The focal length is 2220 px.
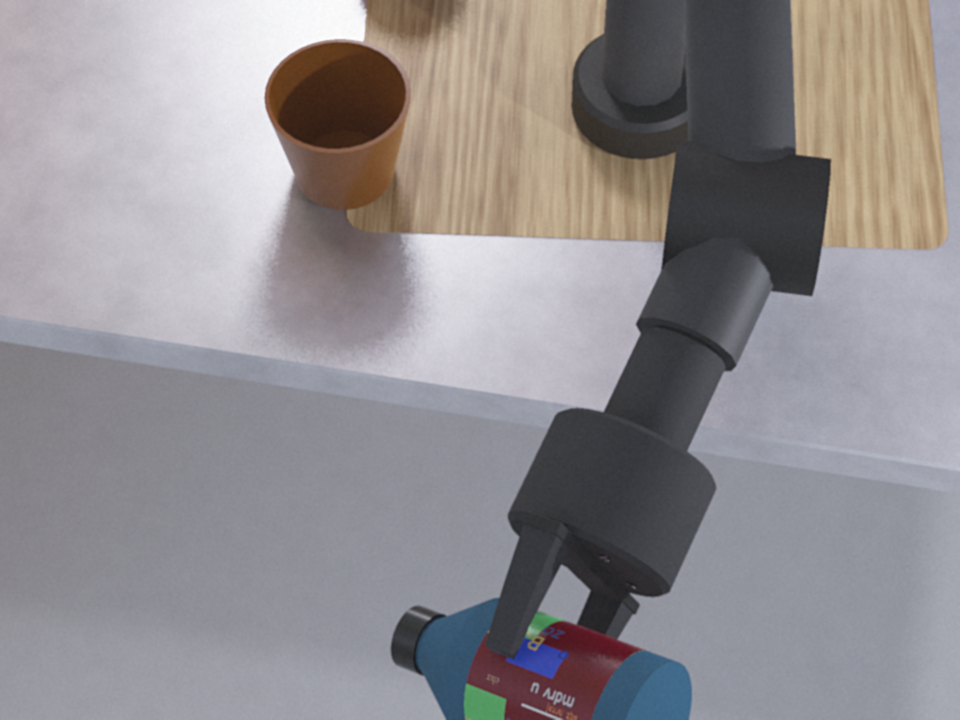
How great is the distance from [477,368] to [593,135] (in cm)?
18.2

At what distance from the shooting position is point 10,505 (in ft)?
6.963

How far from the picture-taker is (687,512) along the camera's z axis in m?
0.992

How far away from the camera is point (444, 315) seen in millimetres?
1350

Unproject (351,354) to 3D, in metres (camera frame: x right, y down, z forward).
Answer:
(-0.077, -0.003, 1.335)

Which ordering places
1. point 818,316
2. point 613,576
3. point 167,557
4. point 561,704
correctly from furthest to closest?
point 167,557 → point 818,316 → point 613,576 → point 561,704

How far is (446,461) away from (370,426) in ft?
0.277

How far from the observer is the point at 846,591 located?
206.7 cm

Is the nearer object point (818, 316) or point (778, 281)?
point (778, 281)

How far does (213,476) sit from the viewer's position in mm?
2138

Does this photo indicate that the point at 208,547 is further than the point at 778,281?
Yes

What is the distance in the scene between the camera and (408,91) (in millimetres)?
1346

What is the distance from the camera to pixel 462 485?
2131 mm

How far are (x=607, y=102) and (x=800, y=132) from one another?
0.130 meters

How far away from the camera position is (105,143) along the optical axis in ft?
4.669

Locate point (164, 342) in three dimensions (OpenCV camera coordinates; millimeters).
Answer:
(-191, -11, 1342)

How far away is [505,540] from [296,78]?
81.3cm
